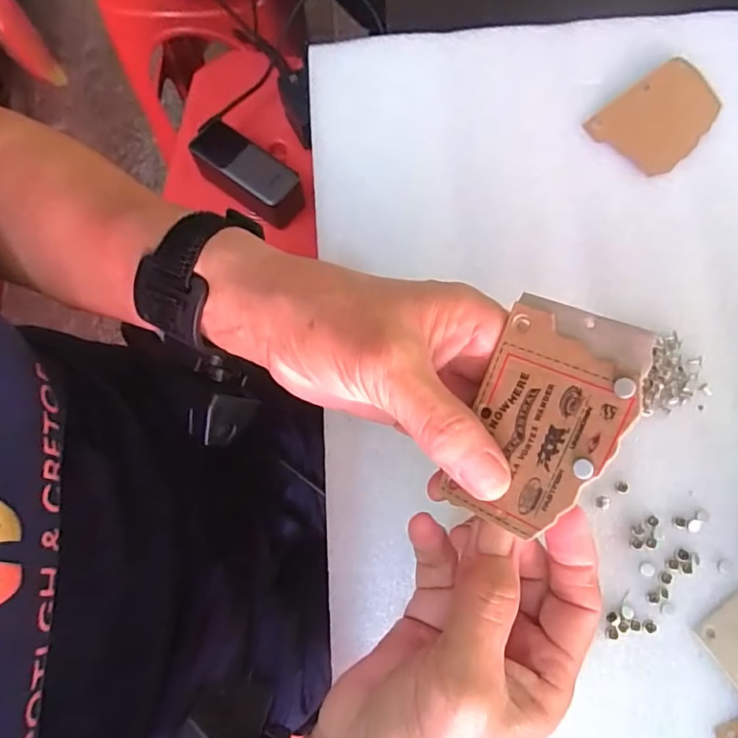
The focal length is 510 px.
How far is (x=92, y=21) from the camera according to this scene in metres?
1.60

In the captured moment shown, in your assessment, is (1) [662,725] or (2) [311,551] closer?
(1) [662,725]

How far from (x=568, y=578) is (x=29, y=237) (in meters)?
0.29

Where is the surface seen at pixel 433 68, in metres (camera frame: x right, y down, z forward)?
(0.044, -0.187, 0.350)

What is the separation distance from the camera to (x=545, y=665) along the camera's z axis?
0.18 meters

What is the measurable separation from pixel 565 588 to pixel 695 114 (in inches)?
11.90

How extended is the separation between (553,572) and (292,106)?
26.11 inches

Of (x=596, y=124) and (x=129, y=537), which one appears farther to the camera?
(x=596, y=124)

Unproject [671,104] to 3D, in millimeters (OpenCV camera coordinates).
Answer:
(188, -159, 321)

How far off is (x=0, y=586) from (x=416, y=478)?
178 mm

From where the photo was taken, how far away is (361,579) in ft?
0.83

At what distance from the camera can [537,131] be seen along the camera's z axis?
13.00 inches

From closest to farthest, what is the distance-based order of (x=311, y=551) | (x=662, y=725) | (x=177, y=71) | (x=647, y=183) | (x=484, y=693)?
(x=484, y=693) → (x=662, y=725) → (x=647, y=183) → (x=311, y=551) → (x=177, y=71)

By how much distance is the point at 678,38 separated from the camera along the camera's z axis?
1.113 feet

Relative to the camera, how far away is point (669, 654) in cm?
22.6

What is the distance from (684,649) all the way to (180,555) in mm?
278

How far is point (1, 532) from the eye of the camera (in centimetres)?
19.3

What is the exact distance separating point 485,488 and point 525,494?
15 mm

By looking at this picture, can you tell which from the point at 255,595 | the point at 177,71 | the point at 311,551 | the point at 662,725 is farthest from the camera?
the point at 177,71

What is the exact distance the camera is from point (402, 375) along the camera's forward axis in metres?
0.18

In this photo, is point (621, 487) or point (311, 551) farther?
point (311, 551)

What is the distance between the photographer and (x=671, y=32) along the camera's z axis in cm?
34.1

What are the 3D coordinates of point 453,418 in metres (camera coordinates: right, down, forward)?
(0.030, 0.019, 0.176)
